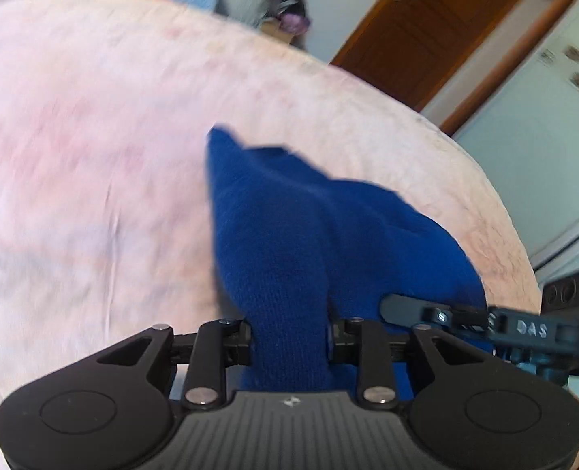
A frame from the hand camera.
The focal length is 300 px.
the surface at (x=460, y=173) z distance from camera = 562 mm.
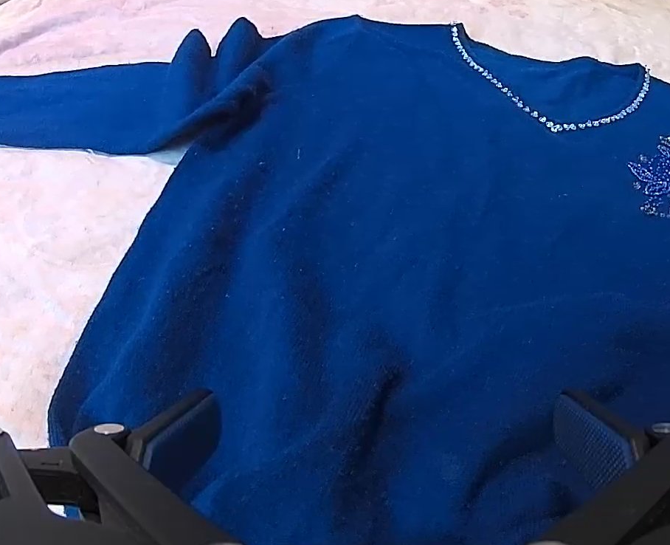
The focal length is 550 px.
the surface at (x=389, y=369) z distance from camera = 209 mm.
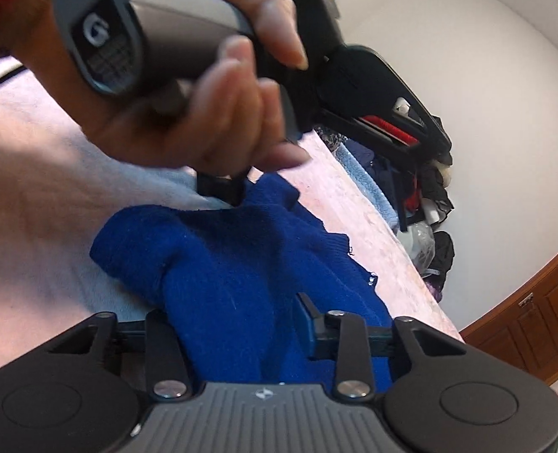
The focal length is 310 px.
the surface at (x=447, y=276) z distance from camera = 2110 mm.
